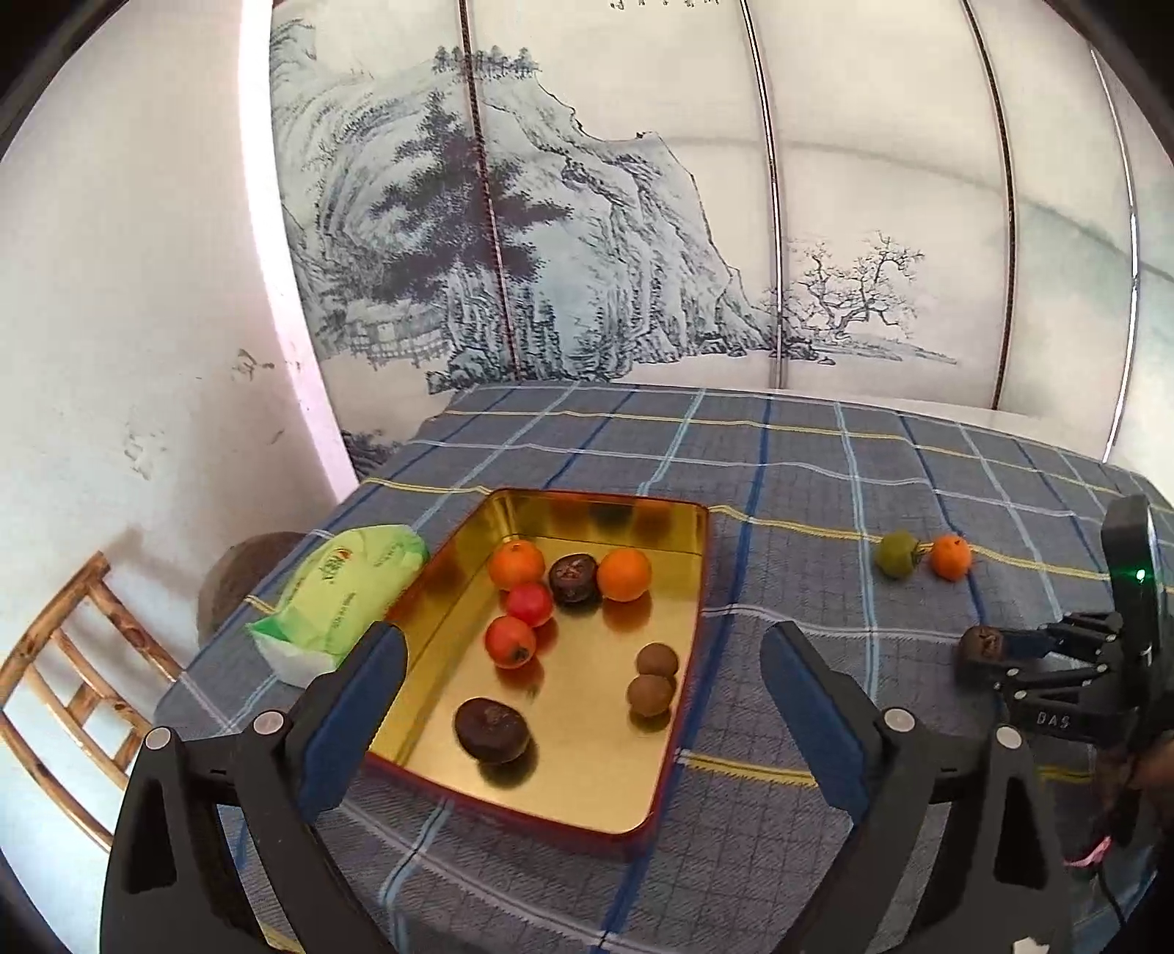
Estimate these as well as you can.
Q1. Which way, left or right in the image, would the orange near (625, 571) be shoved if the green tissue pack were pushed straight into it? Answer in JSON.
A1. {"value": "right"}

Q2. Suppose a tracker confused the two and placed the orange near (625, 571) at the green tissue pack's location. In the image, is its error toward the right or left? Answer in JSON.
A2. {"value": "left"}

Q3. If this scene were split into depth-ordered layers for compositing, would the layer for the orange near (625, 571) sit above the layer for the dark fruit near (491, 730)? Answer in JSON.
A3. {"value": "no"}

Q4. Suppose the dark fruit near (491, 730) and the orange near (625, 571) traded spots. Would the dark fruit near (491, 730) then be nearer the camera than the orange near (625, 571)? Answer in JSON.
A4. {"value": "no"}

